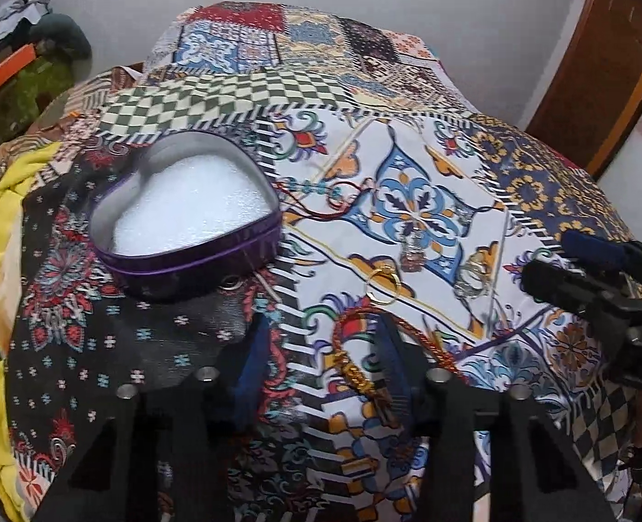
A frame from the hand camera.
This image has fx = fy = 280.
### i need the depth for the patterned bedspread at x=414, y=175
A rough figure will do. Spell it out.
twenty centimetres

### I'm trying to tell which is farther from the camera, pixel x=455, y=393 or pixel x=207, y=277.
pixel x=207, y=277

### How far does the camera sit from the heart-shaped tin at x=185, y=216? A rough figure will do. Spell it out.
thirteen centimetres

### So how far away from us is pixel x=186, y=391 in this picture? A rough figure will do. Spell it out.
seven centimetres

